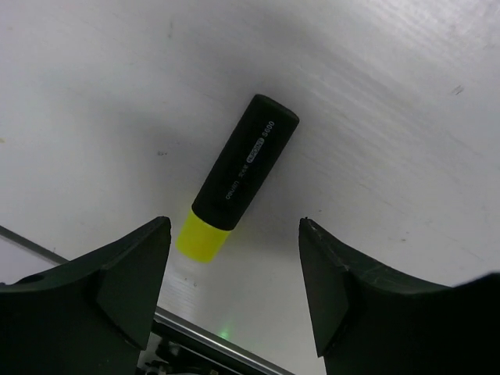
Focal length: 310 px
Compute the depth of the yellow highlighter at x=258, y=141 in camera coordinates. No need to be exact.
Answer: 6 in
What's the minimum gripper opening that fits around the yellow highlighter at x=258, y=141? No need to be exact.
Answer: 1 in
